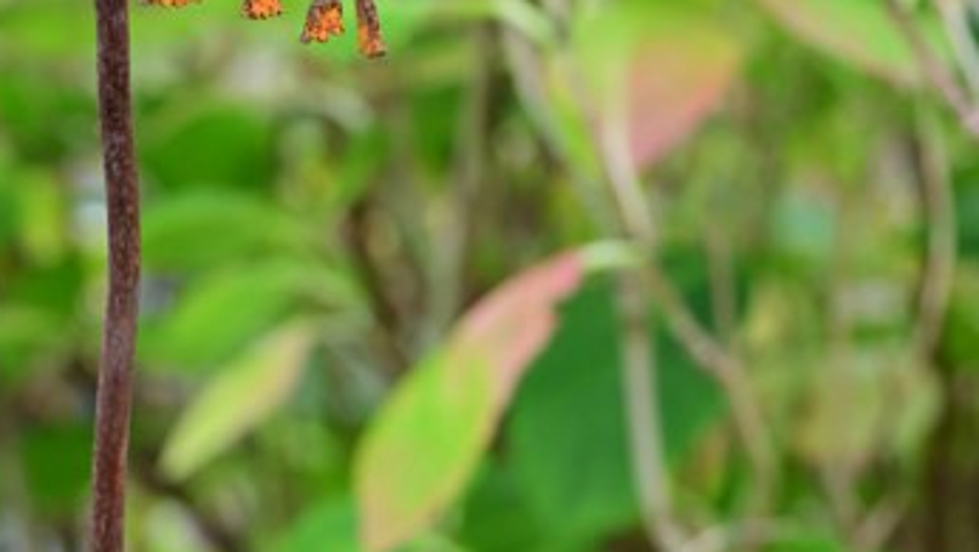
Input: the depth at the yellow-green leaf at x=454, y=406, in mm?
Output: 985 millimeters.
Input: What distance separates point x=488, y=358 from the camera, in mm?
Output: 974 millimeters.
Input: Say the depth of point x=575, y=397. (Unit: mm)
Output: 1122 millimeters.
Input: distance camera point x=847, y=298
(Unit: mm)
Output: 1249 millimeters.
